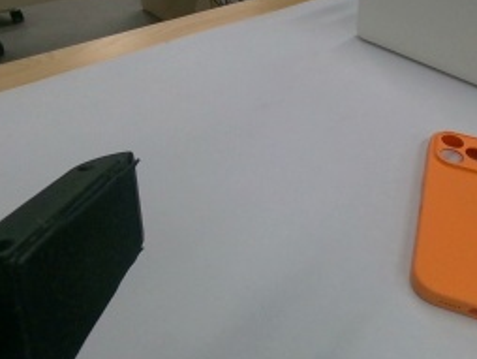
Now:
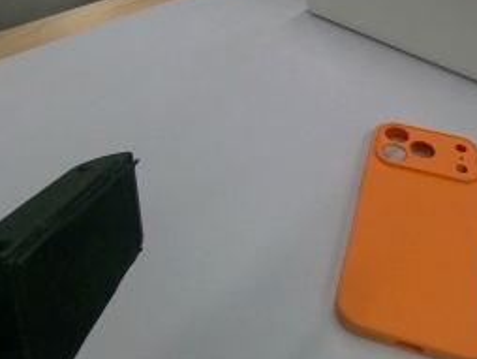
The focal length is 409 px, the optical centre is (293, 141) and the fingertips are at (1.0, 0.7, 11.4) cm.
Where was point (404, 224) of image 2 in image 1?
[468, 214]
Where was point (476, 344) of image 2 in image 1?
out of view
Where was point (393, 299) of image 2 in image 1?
[464, 274]
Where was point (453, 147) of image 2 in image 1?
out of view
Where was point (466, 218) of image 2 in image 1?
out of view
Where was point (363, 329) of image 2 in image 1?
[439, 297]
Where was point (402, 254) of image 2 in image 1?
[469, 238]
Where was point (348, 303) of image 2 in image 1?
[424, 275]
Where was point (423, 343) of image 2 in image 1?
out of view
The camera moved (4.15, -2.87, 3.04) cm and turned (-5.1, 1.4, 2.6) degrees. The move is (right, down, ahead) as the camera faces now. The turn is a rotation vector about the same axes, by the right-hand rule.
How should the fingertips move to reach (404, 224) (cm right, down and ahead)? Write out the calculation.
Match in image 1: (468, 214)
Lens distortion: small
With the camera's turn undone = (468, 214) rotated by (5.1, -1.4, -2.6) degrees = (457, 169)
Parallax in y = 169 - 224 = -55 px
Pixels from centre = 169 - 141 = 28 px
Depth = (focal length * move down - pixels from centre * move ahead) / parallax = (409 * (-2.87) - 28 * 3.04) / (-55) = (-1173.83 - 85.12) / (-55) = -1258.95 / (-55) = 22.9 cm
Right of the camera = (x - centre x) * depth / focal length = (404 - 293) * 22.9 / 409 = 6.2 cm
Down from the camera = (y - centre y) * depth / focal length = (224 - 141) * 22.9 / 409 = 4.6 cm
Offset = (right, down, depth) - fingertips = (6.2, 4.6, 22.9) - (1.0, 0.7, 11.4) = (5.2, 3.9, 11.5) cm
Is that point where the fingertips would close? no
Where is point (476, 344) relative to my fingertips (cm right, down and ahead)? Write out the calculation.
Match in image 1: out of view, so can't triangulate
Estimated depth ≈ 18.2 cm
Right of the camera ≈ 8.2 cm
Down from the camera ≈ 9.2 cm
Offset = (right, down, depth) - fingertips = (8.2, 9.2, 18.2) - (1.0, 0.7, 11.4) = (7.2, 8.5, 6.8) cm
Is that point where the fingertips would close? no
